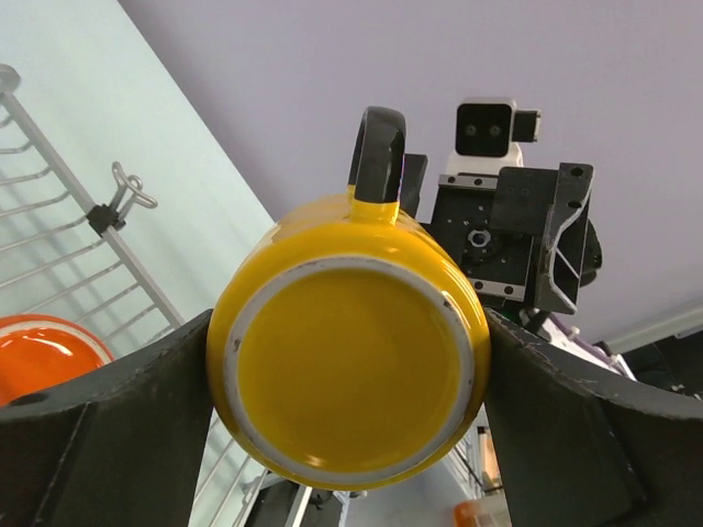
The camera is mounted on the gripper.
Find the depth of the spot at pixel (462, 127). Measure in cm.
33.2 cm
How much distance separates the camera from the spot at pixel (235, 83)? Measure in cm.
73.3 cm
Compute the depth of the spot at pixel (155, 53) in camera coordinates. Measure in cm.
72.9 cm
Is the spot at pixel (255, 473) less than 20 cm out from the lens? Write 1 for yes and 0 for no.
0
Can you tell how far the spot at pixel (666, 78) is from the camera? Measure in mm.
632 mm
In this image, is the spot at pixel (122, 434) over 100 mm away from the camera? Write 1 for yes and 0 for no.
0
